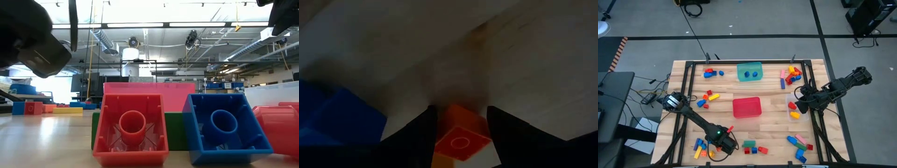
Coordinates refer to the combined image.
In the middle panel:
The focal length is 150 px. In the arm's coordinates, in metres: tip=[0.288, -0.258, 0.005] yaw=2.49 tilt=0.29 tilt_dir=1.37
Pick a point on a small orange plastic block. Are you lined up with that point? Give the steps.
Small orange plastic block: pixel (462, 140)
Spot straight below the gripper: (463, 111)
Gap right in the image ≈ -0.005 m
Gap up in the image ≈ -0.009 m
Image right, in the arm's axes = (cos(yaw), sin(yaw)) = (cos(2.49), sin(2.49)) = (-0.795, 0.606)
Image up, in the arm's axes = (-sin(yaw), cos(yaw)) = (-0.606, -0.795)
Move = gap right × image right + gap up × image up = -0.005 × (-0.795, 0.606) + (-0.009) × (-0.606, -0.795) = (0.009, 0.004) m
Target = tip + move = (0.288, -0.258) + (0.009, 0.004) = (0.297, -0.254) m
Distance to move = √(0.009² + 0.004²) = 0.010 m
Lined up (within 0.02 m)? 0.010 < 0.02, so yes
